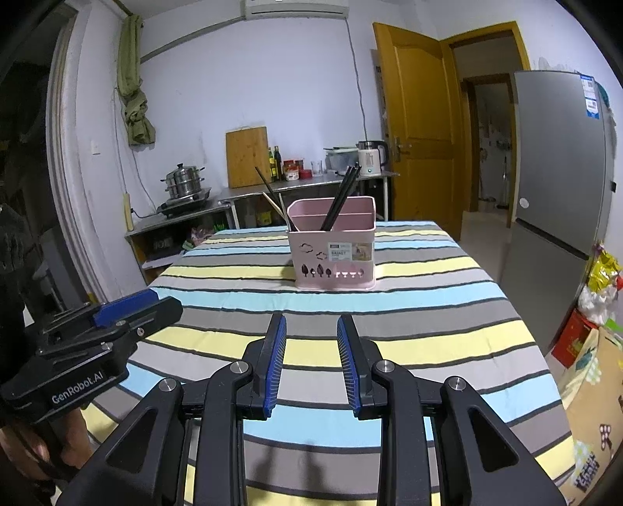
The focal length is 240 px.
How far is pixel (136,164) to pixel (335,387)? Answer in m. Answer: They're about 2.022 m apart.
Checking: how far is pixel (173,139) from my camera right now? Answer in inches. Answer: I'd say 56.8 in.
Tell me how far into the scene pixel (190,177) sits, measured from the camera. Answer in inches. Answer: Looks like 52.7 in.
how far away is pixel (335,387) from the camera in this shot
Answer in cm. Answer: I'd say 24.4 cm.
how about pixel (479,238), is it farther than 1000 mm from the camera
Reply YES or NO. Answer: YES
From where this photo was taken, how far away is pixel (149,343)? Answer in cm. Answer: Approximately 32.2 cm.
